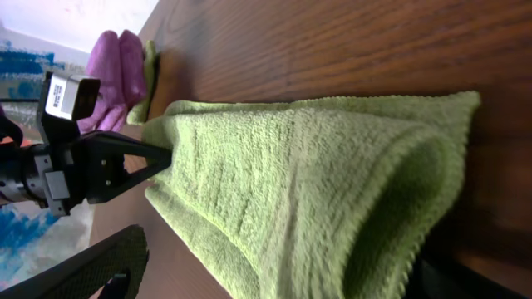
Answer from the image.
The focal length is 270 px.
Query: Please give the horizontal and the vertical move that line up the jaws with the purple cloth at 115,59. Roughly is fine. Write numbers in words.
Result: left by two hundred forty millimetres; up by twenty-three millimetres
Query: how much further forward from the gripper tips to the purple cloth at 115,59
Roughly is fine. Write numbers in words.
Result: three hundred seventy-four millimetres
